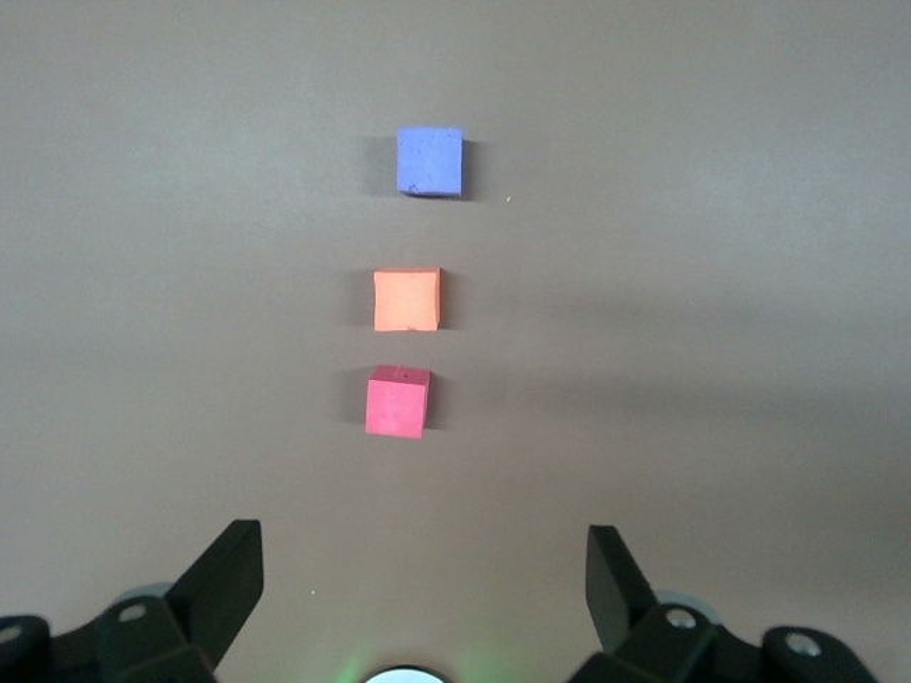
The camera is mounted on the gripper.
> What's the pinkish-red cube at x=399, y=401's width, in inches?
About 2.6in, judging by the image.
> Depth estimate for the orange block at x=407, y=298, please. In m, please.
Around 0.553m.
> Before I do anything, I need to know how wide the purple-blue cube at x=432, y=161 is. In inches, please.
2.5in wide.
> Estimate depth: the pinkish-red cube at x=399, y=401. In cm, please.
About 57.5cm from the camera.
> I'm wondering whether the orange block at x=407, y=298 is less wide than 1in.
no
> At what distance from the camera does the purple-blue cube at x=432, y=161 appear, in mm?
It's 524mm away.
